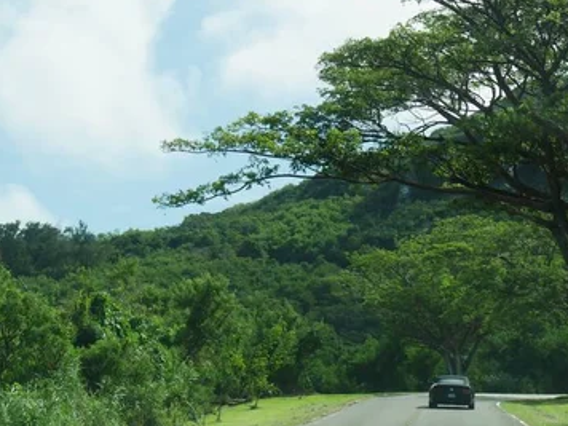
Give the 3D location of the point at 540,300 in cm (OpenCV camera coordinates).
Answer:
(1268, 435, 5835)

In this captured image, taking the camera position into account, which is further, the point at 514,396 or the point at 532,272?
the point at 514,396

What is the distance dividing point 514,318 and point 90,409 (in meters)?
33.7

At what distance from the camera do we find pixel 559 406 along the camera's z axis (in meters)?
54.3

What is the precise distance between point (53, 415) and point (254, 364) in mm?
29123

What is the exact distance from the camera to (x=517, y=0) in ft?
80.5

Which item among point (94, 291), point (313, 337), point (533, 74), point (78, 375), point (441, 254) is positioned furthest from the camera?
point (313, 337)

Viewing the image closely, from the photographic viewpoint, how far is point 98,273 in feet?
256

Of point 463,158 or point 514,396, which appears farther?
point 514,396

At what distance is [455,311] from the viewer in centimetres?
7433

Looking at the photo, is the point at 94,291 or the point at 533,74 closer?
the point at 533,74

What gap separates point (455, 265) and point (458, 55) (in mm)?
41164

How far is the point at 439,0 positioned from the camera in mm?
25159

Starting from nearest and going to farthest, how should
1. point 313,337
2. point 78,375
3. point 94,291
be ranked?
point 78,375 < point 94,291 < point 313,337

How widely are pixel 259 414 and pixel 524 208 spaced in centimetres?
2487

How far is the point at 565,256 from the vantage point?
28019mm

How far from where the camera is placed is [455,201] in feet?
95.7

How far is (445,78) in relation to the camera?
26.7 meters

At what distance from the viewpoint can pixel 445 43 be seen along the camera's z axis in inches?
1014

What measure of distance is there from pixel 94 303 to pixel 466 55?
25.9 metres

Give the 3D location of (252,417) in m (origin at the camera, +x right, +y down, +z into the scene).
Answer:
(-1.26, 8.32, 48.37)

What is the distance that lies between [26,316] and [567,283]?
3243 cm

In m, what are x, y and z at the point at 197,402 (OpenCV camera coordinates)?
(-3.35, 7.33, 45.93)
